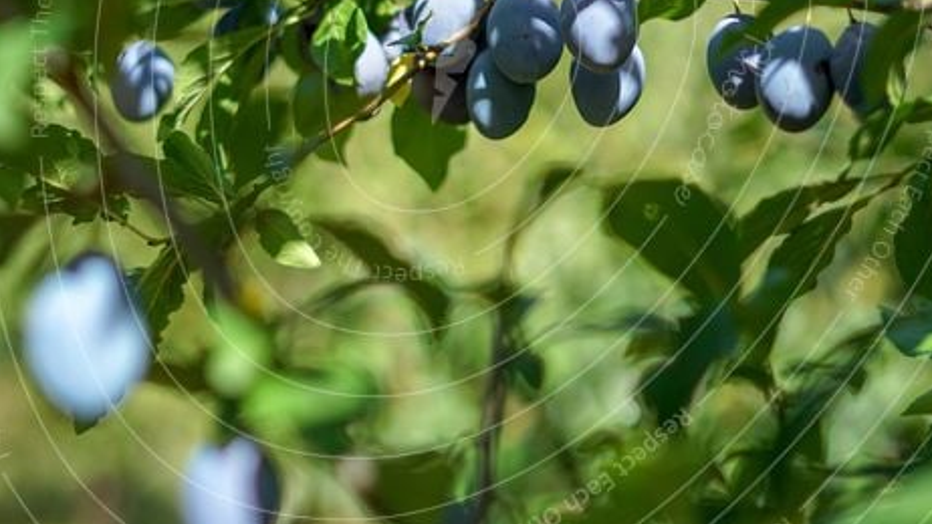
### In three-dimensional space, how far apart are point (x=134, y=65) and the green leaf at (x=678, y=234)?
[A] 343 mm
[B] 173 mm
[B] 173 mm

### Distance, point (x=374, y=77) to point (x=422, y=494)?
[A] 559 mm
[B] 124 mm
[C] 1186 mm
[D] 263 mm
[B] 124 mm

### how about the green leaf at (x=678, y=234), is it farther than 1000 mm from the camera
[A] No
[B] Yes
[A] No

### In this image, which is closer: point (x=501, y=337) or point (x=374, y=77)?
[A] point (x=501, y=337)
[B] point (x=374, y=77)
[B] point (x=374, y=77)

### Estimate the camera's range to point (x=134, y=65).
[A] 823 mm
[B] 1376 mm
[A] 823 mm

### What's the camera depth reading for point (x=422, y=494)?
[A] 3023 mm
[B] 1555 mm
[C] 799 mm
[C] 799 mm

